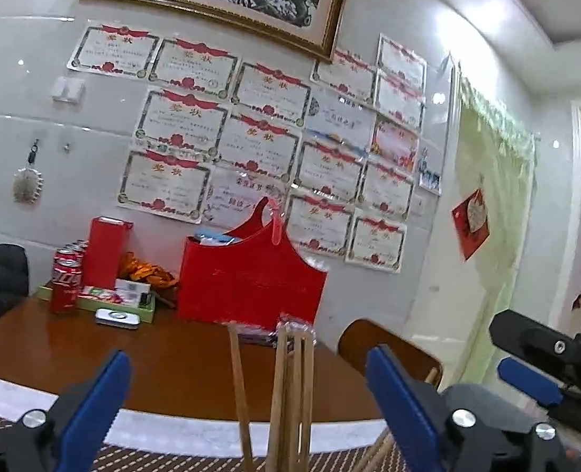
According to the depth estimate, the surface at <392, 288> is 135 centimeters from the camera.
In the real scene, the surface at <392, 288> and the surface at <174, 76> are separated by 117 centimeters, point to point.
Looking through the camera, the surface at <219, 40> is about 97 centimeters away.
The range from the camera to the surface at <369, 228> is 126 centimeters.
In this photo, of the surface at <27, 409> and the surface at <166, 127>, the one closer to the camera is the surface at <27, 409>.
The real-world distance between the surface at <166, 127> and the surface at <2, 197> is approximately 60 centimeters.
